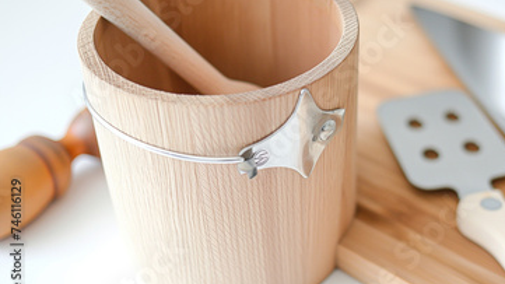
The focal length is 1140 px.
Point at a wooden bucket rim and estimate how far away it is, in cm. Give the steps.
Location: (244, 97)
Endpoints: (81, 58), (358, 30)
Apparent size = sqrt((358 - 81)^2 + (58 - 30)^2) = 278 px
Actual size ≈ 11.7 cm
Distance from the camera = focal length * actual size / apparent size = 1140 * 11.7 / 278 = 48.0 cm
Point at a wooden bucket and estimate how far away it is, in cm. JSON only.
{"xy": [216, 202], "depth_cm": 48.2}
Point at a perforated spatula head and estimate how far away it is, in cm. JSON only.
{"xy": [445, 142], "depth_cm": 59.7}
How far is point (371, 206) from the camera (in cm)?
57.4
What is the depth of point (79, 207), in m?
0.580
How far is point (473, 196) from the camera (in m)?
0.555
